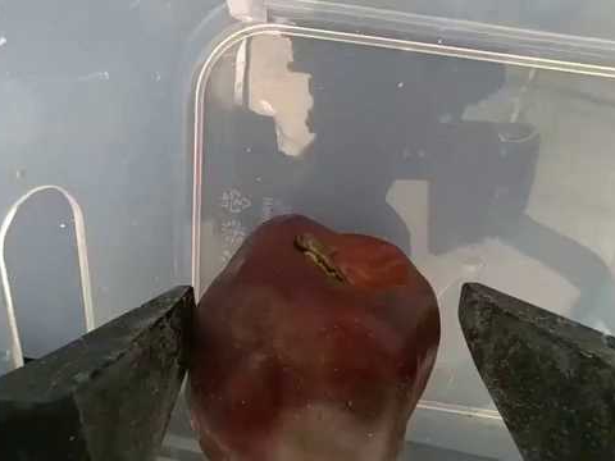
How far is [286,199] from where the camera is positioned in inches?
4.95

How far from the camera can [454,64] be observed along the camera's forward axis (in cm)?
10.9

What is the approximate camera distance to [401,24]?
10.6 centimetres

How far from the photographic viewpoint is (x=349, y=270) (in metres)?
0.096

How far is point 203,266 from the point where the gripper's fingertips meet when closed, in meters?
0.050

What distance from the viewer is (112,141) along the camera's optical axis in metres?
0.121

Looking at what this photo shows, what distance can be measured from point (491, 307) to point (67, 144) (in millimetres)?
125

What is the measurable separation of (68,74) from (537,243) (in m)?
0.146

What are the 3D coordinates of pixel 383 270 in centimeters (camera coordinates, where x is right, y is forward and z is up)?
(1.8, 9.8, -1.0)

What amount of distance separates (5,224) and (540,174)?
167 mm

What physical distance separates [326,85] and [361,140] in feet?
0.059

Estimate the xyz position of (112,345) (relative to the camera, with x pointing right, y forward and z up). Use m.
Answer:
(-0.034, 0.070, -0.020)

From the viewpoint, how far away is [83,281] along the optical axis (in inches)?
5.53

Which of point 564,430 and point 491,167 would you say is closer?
point 564,430

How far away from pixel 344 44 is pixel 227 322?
76 millimetres

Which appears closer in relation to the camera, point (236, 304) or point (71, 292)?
point (236, 304)

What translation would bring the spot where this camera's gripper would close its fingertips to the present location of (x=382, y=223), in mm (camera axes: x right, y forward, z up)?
(16, 18, 22)

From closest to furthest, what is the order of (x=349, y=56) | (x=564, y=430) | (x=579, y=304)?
(x=564, y=430) → (x=349, y=56) → (x=579, y=304)

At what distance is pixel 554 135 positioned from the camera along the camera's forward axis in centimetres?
11.5

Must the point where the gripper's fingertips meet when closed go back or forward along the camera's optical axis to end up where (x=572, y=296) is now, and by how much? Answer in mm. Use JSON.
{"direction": "forward", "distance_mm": 24}

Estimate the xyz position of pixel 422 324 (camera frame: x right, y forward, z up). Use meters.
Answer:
(0.025, 0.092, -0.021)

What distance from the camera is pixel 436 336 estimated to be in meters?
0.098

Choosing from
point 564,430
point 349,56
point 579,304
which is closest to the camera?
point 564,430

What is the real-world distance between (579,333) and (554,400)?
13mm

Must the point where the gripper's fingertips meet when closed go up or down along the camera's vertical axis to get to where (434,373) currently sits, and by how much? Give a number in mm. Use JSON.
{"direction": "down", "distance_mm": 31}

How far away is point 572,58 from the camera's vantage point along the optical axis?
0.107 m

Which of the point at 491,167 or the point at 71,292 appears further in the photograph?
the point at 71,292
